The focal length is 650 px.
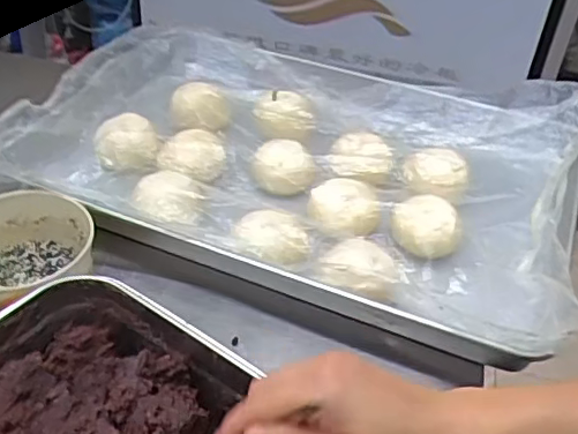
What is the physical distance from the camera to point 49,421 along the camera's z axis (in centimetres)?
44.3

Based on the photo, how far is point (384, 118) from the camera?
0.88 m

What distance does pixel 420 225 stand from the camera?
27.04 inches

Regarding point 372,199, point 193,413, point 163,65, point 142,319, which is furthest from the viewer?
point 163,65

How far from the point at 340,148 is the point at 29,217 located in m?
0.36

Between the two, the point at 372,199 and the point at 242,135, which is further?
the point at 242,135

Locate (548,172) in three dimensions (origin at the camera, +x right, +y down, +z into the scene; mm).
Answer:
(302, -52, 766)

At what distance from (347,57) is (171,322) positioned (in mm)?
1931

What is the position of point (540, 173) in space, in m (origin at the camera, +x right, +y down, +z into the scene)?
(0.294, -0.051, 0.770)

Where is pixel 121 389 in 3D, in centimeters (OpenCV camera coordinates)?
(-12.1, 12.5, 47.0)

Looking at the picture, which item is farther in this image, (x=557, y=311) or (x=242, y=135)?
(x=242, y=135)

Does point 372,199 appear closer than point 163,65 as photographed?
Yes

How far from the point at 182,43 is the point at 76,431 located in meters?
0.72

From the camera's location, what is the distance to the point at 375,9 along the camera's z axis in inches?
86.30

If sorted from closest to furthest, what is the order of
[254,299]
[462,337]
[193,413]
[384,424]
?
[384,424], [193,413], [462,337], [254,299]

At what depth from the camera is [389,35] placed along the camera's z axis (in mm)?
2132

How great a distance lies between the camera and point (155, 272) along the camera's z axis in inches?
26.74

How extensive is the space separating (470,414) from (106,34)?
99.78 inches

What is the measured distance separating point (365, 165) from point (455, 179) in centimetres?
10.4

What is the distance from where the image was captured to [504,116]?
32.96 inches

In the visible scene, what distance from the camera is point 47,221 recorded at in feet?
2.18

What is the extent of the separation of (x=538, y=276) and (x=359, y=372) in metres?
0.35

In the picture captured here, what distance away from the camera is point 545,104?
0.81 m
